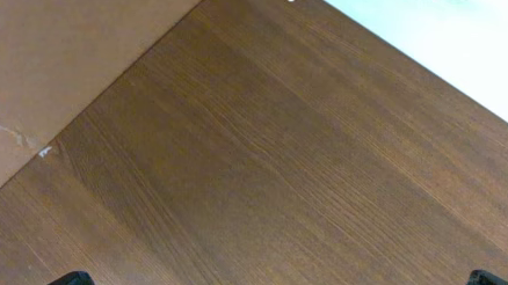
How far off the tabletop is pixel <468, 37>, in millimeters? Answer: 88 mm
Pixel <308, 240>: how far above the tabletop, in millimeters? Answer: 0 mm
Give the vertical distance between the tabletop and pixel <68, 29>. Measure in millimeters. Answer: 113 mm
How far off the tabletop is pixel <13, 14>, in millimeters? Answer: 168 mm
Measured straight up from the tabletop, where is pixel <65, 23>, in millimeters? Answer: 121 mm
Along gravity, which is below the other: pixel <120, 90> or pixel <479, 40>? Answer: pixel <120, 90>
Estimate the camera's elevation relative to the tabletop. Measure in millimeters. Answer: 467 mm
